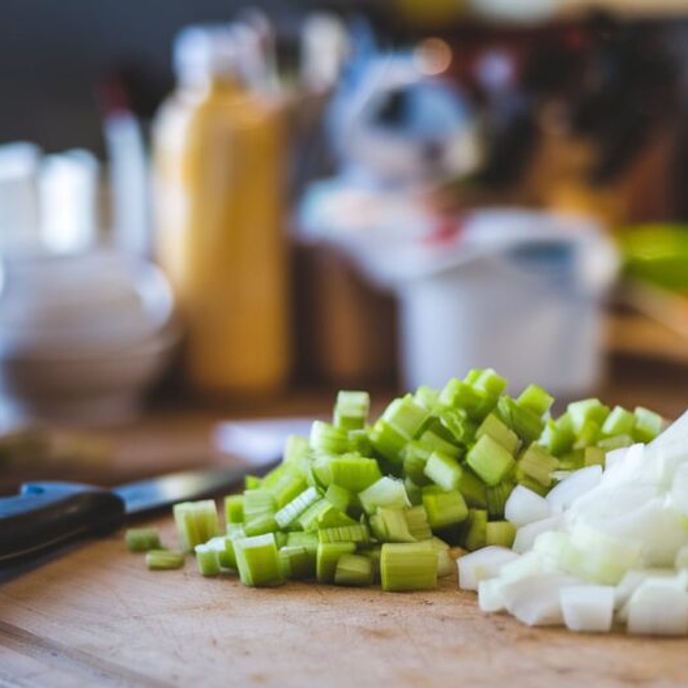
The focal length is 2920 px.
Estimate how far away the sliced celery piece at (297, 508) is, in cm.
121.7
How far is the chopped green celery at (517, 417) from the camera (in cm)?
128.9
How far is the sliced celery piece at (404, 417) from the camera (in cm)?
127.1
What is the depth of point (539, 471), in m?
1.277
